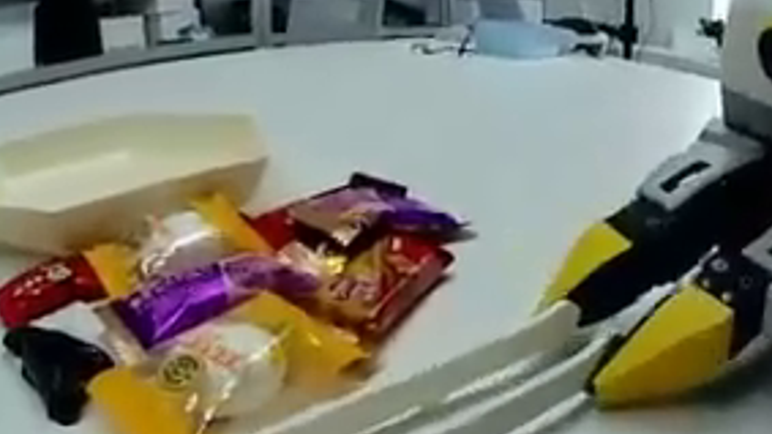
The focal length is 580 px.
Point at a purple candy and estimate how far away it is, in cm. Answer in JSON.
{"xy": [162, 309], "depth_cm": 18.9}
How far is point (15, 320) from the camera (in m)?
0.202
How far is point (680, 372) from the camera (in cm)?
14.8
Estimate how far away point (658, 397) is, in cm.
16.4
